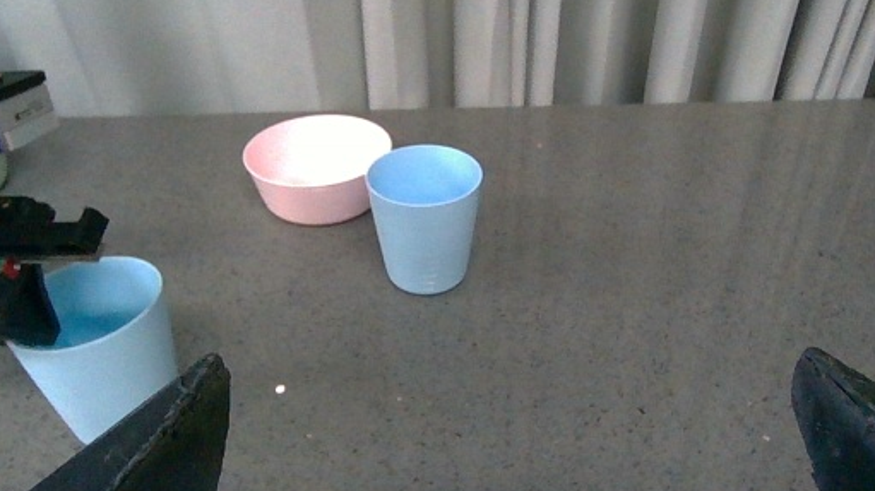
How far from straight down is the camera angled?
54°
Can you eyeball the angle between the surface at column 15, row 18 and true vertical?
5°
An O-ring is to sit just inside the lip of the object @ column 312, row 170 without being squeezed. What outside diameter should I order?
11.1 cm
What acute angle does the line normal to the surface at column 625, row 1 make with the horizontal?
3°
